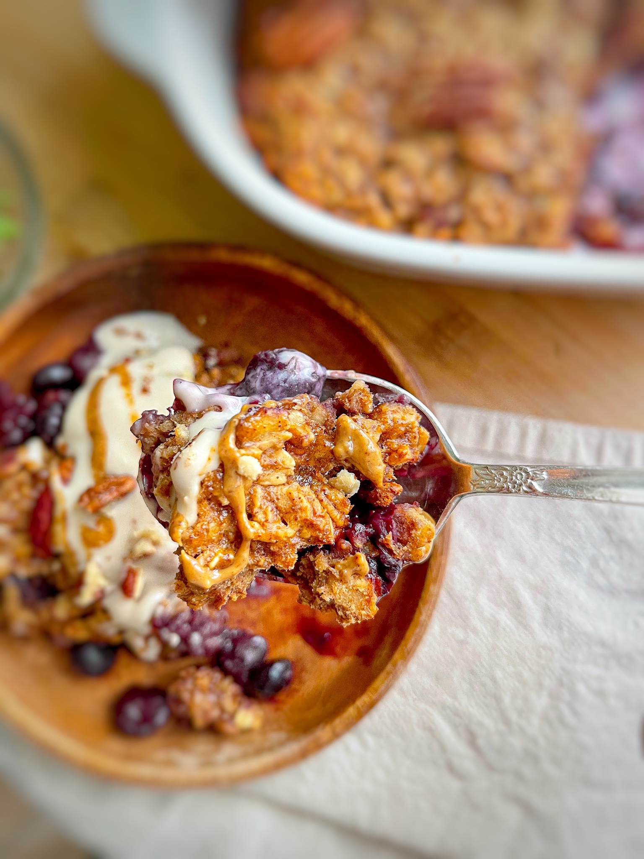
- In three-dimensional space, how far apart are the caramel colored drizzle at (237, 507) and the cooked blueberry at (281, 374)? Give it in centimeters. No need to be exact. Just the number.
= 4
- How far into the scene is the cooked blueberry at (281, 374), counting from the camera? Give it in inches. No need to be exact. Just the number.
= 8
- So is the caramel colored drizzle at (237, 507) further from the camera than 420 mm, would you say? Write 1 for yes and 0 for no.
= 0
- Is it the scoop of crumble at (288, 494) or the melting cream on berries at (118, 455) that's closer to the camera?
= scoop of crumble
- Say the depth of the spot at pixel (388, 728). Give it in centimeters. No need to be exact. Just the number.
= 25
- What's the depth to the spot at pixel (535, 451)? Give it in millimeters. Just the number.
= 246
